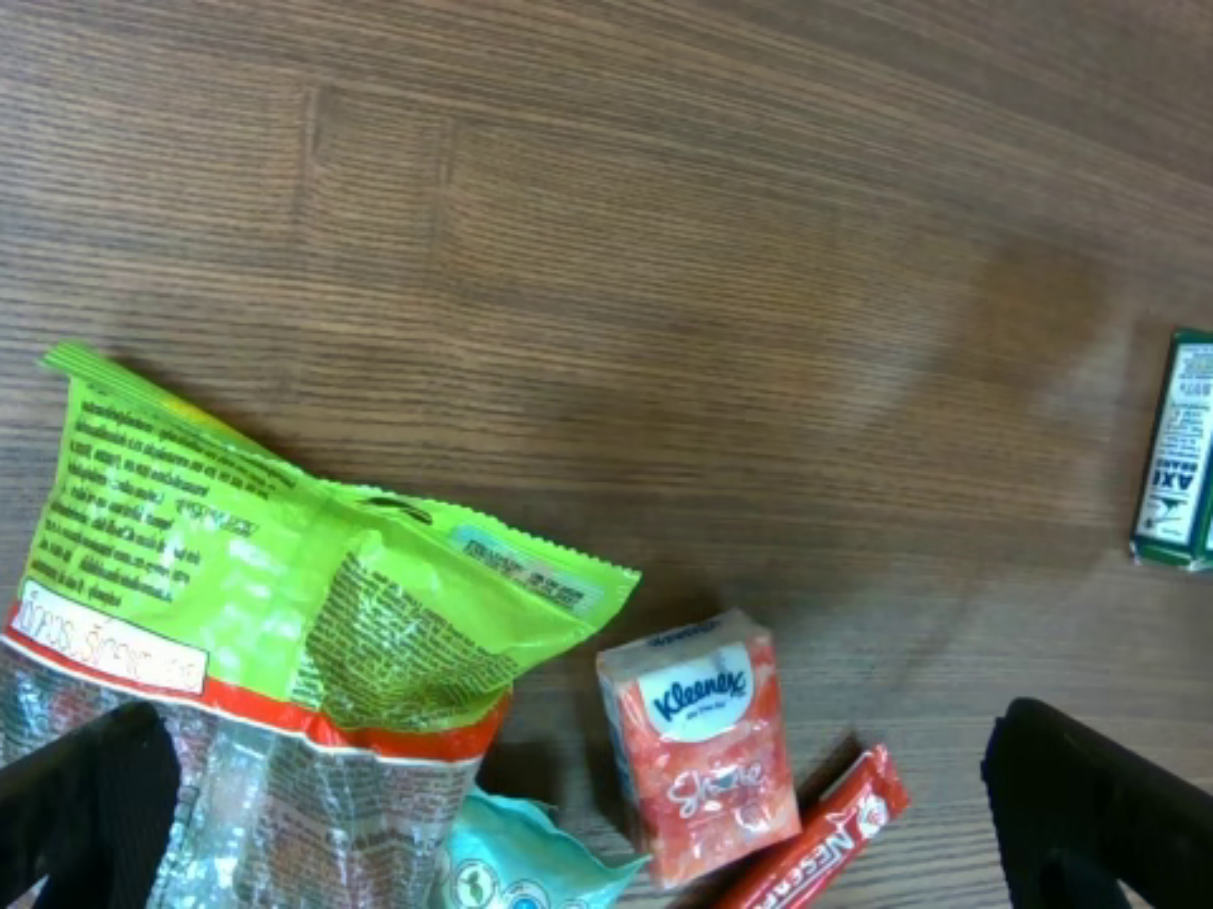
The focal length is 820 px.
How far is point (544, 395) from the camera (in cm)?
24.7
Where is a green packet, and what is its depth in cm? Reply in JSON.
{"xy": [327, 614], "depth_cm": 18.6}
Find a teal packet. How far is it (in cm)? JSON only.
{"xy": [519, 867], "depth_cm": 23.2}
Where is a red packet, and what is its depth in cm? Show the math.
Position in the image: (688, 680)
Edges: (620, 766), (779, 732)
Size in pixels = √((779 − 620)² + (766 − 732)²) = 163 px
True size ≈ 5.1 cm
Depth = focal length × true size / size in pixels = 820 × 5.1 / 163 = 25.7 cm
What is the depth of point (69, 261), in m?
0.198
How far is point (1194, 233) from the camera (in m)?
0.347
